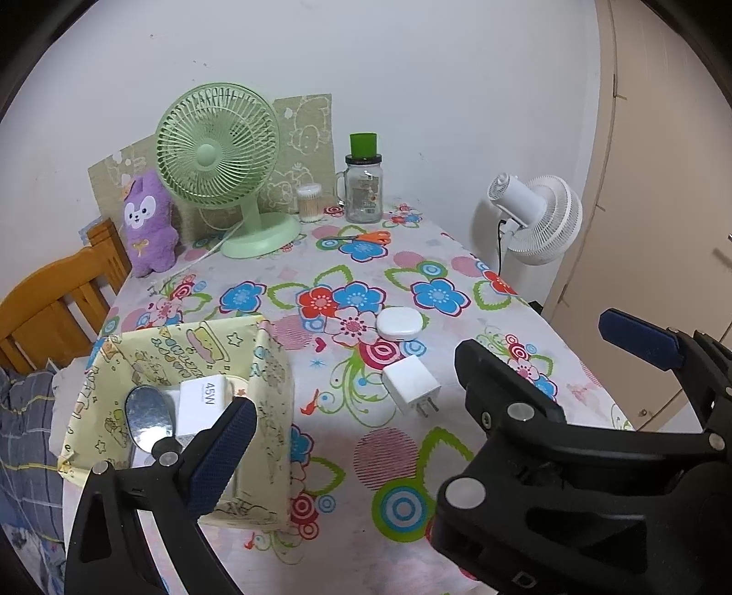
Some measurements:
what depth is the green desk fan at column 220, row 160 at The green desk fan at column 220, row 160 sits about 12.5 inches away.
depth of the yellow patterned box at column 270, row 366 I'd say 7.9 inches.
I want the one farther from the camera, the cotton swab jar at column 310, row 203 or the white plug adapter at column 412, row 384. The cotton swab jar.
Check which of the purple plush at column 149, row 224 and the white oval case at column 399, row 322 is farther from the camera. Looks like the purple plush.
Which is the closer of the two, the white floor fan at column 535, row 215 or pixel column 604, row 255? The white floor fan at column 535, row 215, by the look of it.
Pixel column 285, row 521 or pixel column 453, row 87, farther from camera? pixel column 453, row 87
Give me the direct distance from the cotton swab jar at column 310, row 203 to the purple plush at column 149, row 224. They're about 13.8 inches apart.
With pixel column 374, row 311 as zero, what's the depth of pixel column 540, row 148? Pixel column 540, row 148 sits 13.3 inches further back.
